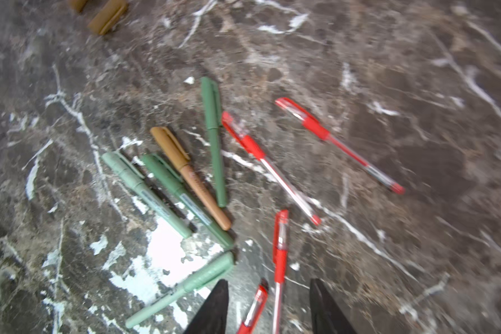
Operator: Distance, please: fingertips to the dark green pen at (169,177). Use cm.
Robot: 16.2 cm.
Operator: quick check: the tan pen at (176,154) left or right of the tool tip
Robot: Left.
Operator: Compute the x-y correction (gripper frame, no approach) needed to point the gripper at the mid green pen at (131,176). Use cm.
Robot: 15.3 cm left, 2.0 cm down.
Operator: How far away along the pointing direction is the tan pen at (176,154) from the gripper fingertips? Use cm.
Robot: 13.3 cm.
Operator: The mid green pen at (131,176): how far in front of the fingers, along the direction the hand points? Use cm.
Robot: 12.8 cm.
